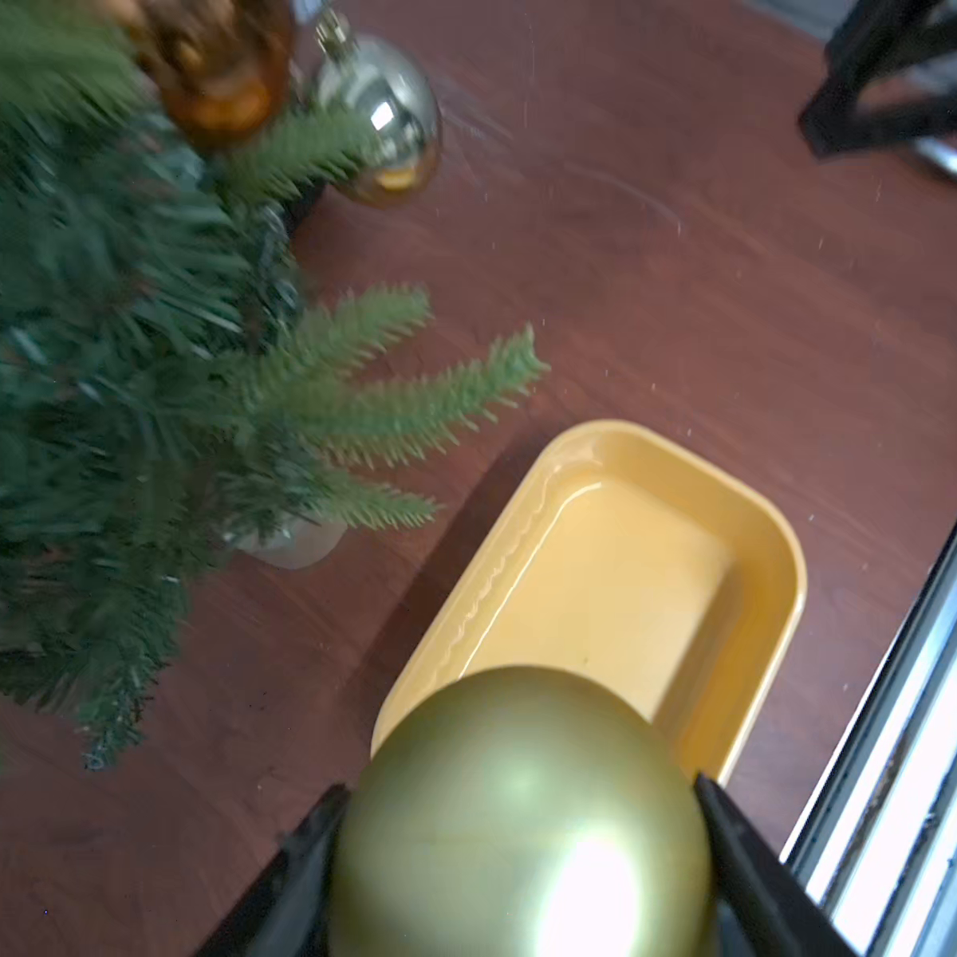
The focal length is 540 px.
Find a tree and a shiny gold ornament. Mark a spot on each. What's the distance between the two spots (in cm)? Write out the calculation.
Tree: at (4, 221), depth ≈ 12.0 cm
Shiny gold ornament: at (525, 839), depth ≈ 6.9 cm
Gap across the image ≈ 15.2 cm
Depth gap = 12.0 − 6.9 = 5.1 cm
Distance = √(gap across the image² + depth gap²) = √(15.2² + 5.1²) = 16.0 cm
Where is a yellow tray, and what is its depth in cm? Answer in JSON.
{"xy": [631, 580], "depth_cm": 35.3}
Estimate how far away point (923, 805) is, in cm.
31.7
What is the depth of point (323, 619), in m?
0.35
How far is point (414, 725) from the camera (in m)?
0.09
